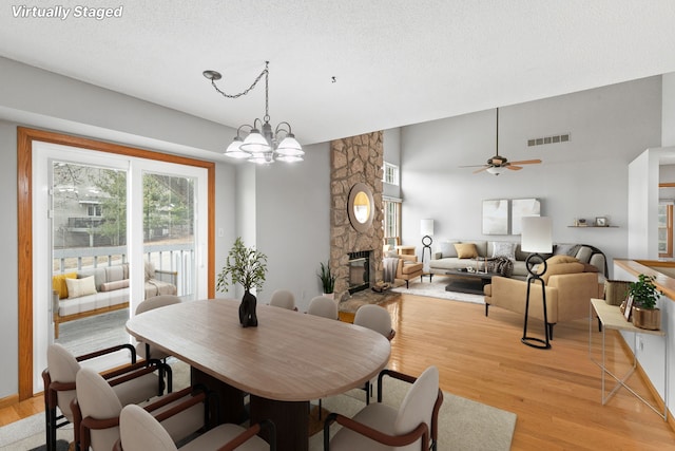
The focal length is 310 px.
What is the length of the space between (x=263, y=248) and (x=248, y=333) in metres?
1.99

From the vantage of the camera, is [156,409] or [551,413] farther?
[551,413]

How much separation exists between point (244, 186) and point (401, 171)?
20.0 feet

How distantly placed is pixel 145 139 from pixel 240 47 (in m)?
1.60

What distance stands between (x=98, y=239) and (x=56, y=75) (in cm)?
141

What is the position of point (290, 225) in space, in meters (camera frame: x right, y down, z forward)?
(-0.66, 0.00, 4.29)

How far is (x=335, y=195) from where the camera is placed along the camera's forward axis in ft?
16.8

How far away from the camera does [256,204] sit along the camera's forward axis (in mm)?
3807

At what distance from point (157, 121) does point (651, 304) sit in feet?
13.9

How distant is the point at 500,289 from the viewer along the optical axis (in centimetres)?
421

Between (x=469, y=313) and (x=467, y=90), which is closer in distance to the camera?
(x=467, y=90)

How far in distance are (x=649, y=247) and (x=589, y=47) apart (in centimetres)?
374

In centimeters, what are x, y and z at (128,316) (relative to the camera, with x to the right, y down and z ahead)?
(-217, 94, 317)

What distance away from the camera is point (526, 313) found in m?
3.74

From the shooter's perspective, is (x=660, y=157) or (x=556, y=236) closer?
(x=660, y=157)

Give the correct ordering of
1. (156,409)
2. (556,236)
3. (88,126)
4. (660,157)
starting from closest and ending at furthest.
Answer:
1. (156,409)
2. (88,126)
3. (660,157)
4. (556,236)

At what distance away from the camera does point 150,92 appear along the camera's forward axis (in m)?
2.59

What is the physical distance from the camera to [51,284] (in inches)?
103

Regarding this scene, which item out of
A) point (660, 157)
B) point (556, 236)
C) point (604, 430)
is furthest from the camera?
point (556, 236)

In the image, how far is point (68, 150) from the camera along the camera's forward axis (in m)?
2.66

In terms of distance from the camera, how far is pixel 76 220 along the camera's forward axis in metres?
2.77

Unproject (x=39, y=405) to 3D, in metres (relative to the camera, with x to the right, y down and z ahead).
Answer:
(-2.31, 1.39, 2.37)

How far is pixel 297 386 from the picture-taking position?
131cm
